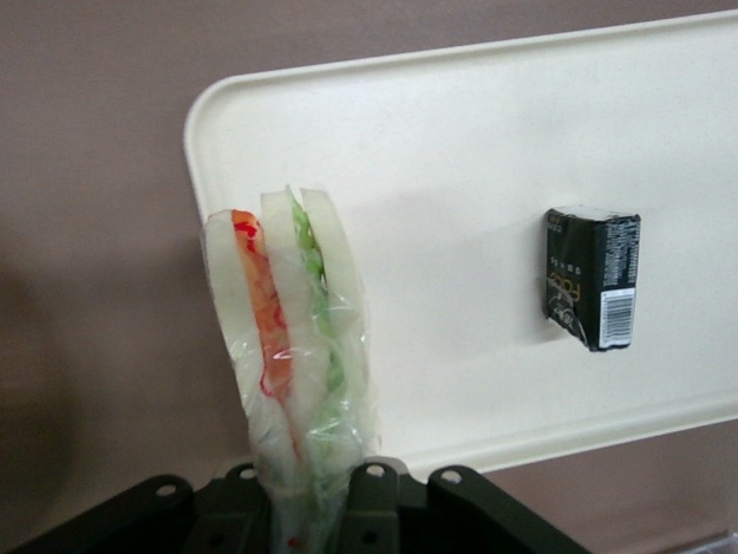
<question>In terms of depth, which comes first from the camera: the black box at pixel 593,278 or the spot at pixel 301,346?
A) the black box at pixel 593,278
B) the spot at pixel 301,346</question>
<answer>B) the spot at pixel 301,346</answer>
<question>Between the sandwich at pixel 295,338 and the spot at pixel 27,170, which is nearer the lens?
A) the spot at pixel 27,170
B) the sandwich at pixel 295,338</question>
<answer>B) the sandwich at pixel 295,338</answer>
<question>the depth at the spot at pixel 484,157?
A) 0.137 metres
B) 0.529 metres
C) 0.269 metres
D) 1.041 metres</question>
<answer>C) 0.269 metres</answer>
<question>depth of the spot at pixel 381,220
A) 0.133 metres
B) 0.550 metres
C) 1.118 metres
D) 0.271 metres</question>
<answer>D) 0.271 metres</answer>
